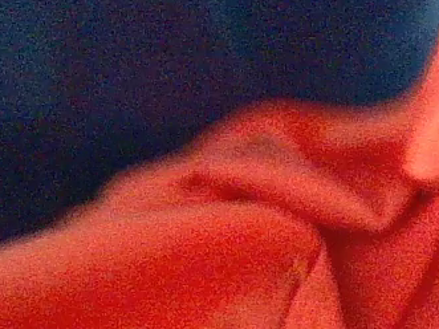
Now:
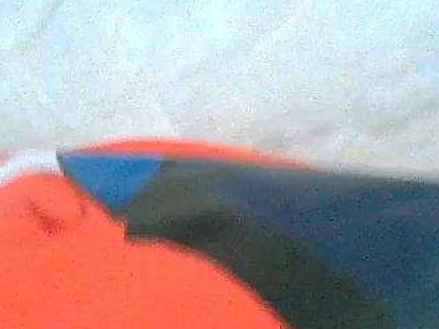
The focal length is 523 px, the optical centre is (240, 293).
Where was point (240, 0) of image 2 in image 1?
out of view
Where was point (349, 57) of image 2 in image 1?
out of view
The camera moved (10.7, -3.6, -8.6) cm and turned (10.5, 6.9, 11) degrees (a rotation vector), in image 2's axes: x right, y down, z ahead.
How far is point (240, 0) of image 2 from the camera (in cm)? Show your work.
In image 1: out of view, so can't triangulate
Depth by eye ~ 19.8 cm
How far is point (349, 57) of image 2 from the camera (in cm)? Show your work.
In image 1: out of view, so can't triangulate
Depth by eye ~ 18.2 cm
